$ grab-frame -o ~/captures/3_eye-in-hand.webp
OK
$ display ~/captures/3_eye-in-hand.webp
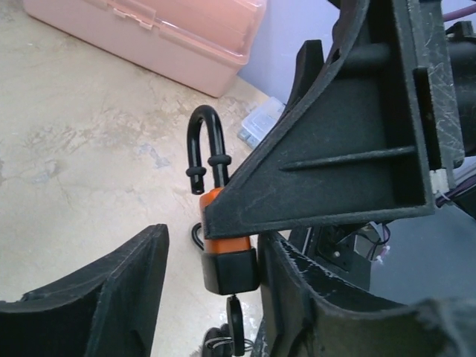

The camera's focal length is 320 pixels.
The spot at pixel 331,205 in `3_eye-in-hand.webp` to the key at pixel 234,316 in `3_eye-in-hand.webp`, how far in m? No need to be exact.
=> 0.06 metres
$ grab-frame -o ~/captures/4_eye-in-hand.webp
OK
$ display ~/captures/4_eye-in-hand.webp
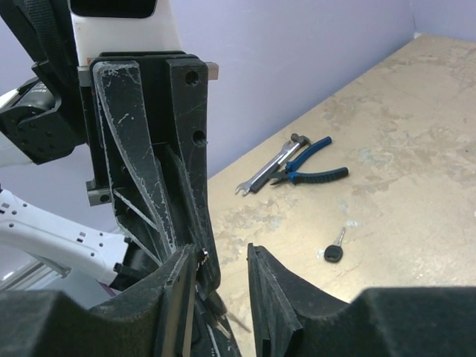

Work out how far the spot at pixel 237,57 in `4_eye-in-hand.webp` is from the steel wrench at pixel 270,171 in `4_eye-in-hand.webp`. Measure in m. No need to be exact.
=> 0.25 metres
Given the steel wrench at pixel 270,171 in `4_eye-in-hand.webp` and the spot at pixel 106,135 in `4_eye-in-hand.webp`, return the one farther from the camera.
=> the steel wrench at pixel 270,171 in `4_eye-in-hand.webp`
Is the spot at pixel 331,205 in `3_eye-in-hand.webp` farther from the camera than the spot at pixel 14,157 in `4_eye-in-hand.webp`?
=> no
